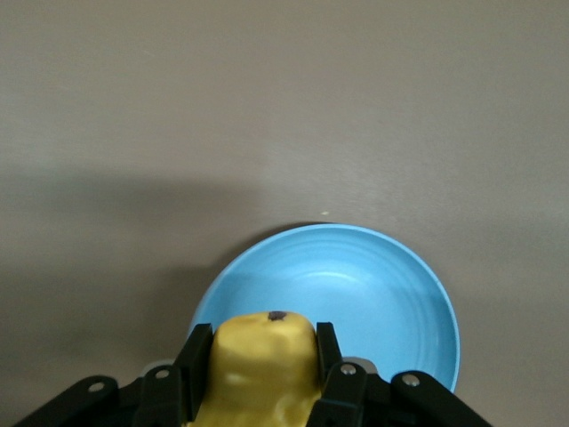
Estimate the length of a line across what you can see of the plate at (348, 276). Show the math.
Physical size ≈ 16.6 cm
Edge pixels: (230, 264), (457, 326)
Size in the image = √((457 - 230)² + (326 - 264)²) = 235 px
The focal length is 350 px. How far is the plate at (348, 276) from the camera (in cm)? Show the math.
Depth = focal length · physical size / size in the image = 350 · 16.6 / 235 = 24.7 cm
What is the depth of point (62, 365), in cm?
25.1
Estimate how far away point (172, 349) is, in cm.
25.6
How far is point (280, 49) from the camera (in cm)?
24.9
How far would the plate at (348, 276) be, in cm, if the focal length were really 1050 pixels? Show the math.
Depth = focal length · physical size / size in the image = 1050 · 16.6 / 235 = 74.2 cm
